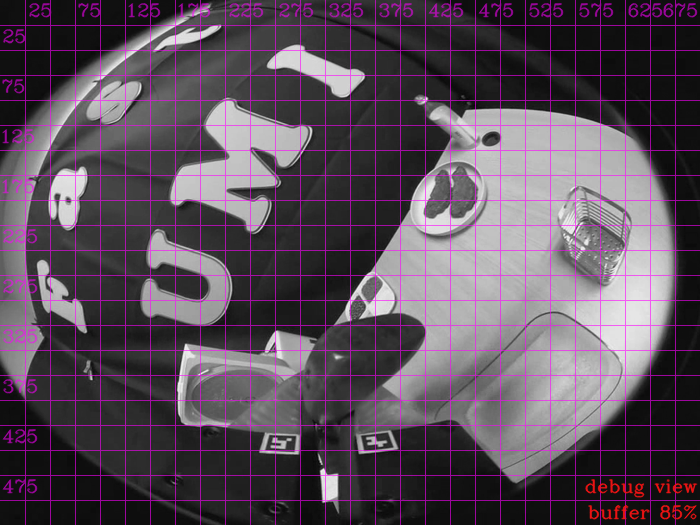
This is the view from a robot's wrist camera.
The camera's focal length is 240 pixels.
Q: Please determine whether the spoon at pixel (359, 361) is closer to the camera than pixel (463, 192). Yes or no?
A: Yes
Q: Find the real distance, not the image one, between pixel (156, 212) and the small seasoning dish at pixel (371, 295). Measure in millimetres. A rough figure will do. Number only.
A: 668
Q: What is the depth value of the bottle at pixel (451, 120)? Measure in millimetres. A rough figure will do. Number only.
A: 404
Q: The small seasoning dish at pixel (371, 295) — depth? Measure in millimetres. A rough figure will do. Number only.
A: 603
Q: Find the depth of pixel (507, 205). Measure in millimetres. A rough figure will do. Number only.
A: 363
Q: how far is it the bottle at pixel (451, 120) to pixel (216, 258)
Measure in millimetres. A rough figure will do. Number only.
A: 750
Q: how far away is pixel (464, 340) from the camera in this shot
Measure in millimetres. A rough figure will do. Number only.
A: 351
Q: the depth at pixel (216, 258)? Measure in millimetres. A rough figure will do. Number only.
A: 600
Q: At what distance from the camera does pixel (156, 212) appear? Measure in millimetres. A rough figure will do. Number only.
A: 478
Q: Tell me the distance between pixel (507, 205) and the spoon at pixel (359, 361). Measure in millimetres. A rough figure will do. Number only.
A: 453
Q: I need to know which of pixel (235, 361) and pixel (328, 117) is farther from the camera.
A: pixel (328, 117)
